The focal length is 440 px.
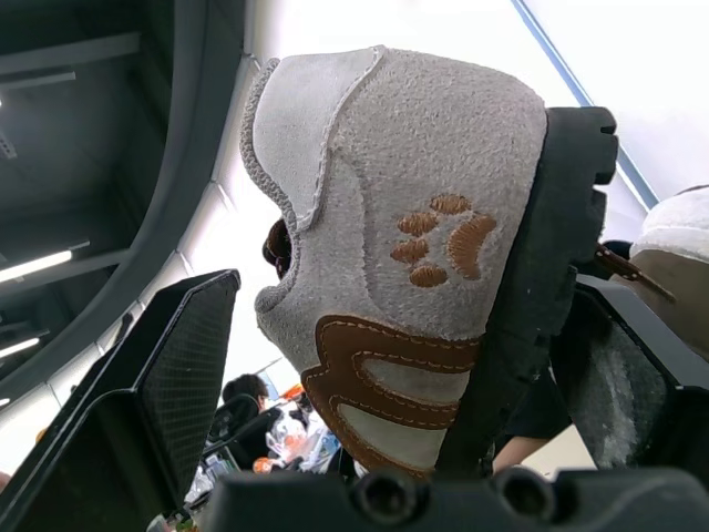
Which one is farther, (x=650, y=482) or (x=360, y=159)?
(x=360, y=159)

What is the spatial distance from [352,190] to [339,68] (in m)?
0.03

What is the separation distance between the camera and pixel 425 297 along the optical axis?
0.08 meters

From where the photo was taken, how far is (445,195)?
0.07m

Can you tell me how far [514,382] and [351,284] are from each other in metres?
0.03

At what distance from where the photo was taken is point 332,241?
3.18 inches

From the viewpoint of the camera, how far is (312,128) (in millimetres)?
82

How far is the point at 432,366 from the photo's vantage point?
0.08 m

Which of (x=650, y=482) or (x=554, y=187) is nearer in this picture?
(x=650, y=482)

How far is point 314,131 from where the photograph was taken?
3.19 inches

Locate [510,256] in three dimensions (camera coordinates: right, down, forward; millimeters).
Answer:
(26, -2, 72)

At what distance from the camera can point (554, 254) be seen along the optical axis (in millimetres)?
70

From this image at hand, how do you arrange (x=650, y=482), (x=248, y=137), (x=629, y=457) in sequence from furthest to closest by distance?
(x=248, y=137)
(x=629, y=457)
(x=650, y=482)

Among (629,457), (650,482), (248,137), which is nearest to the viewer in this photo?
(650,482)

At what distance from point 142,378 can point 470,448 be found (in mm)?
63

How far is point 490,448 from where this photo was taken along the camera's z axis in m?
0.09

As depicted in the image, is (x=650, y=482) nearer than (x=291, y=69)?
Yes

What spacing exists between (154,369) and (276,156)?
49mm

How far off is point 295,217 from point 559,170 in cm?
5.1

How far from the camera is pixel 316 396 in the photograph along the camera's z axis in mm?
103

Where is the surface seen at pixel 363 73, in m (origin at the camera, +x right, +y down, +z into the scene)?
(0.002, -0.037, 0.083)

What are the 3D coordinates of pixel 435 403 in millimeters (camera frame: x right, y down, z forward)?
(16, 27, 84)

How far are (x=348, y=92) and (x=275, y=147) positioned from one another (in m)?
0.02
